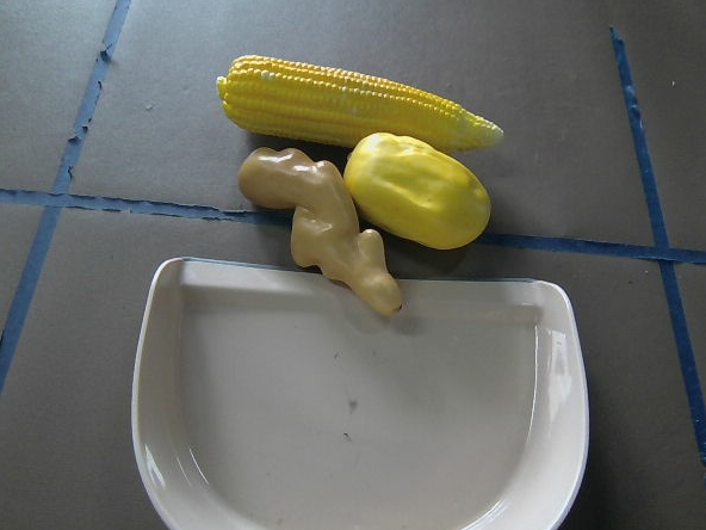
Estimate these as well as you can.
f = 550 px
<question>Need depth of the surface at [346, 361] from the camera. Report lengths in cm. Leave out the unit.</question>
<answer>31.7</answer>
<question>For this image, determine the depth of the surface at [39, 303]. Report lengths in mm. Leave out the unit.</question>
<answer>320</answer>
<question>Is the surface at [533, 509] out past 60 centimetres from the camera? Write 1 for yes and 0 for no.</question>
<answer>0</answer>
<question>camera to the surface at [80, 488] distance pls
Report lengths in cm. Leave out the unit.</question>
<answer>28.0</answer>
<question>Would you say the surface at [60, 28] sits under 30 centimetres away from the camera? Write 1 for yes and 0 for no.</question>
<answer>0</answer>
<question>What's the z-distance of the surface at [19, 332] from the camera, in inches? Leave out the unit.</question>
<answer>12.3</answer>
